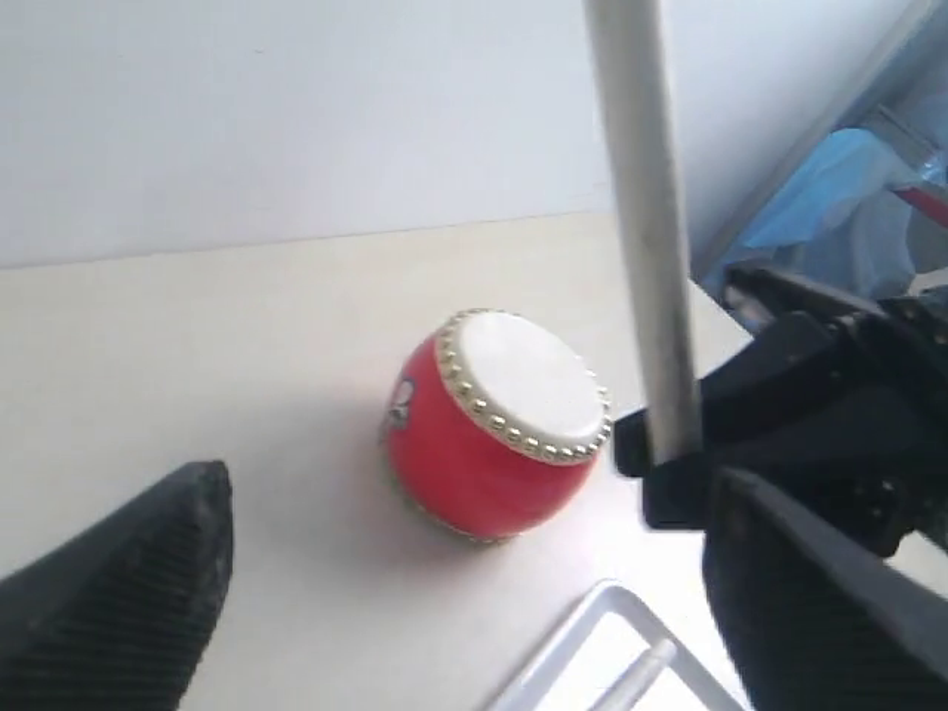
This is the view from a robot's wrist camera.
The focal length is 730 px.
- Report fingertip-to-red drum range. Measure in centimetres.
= 29.0
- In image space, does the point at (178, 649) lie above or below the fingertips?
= below
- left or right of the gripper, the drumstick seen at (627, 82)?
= right
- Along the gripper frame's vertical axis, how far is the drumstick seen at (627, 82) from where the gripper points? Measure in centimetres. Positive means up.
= 6.5
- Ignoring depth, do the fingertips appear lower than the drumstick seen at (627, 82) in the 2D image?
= yes
